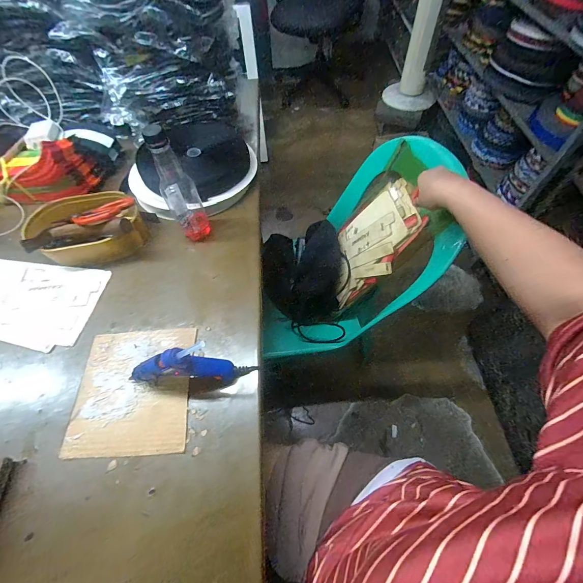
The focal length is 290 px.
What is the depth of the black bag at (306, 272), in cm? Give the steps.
Opposite edges: (312, 223), (312, 324)
Actual size ≈ 27.4 cm
Size in the image = 324 - 223 = 101 px
Depth = focal length · actual size / size in the image = 290 · 27.4 / 101 = 78.7 cm
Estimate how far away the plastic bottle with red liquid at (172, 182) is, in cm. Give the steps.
Opposite edges: (143, 128), (205, 238)
Actual size ≈ 21.4 cm
Size in the image = √((205 - 143)² + (238 - 128)²) = 126 px
Depth = focal length · actual size / size in the image = 290 · 21.4 / 126 = 49.3 cm
